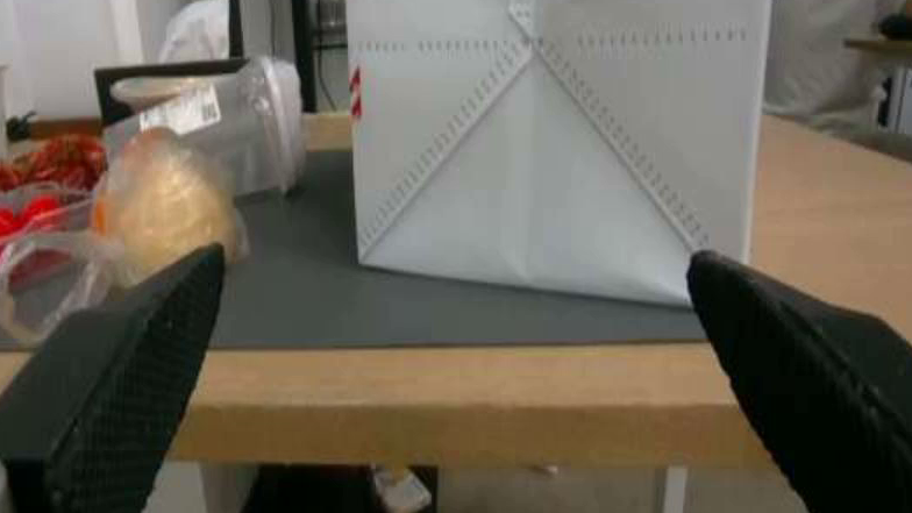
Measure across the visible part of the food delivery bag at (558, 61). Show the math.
True span ≈ 18.4 cm
Endpoints: (349, 61), (764, 61)
Apparent span = 764 − 349 = 415 px
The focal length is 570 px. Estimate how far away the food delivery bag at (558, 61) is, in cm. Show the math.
Distance = focal length × true span / apparent span = 570 × 18.4 / 415 = 25.3 cm
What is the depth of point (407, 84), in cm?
28.2
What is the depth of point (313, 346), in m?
0.237
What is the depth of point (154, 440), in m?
0.088
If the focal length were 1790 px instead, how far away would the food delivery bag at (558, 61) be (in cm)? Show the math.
Distance = focal length × true span / apparent span = 1790 × 18.4 / 415 = 79.4 cm
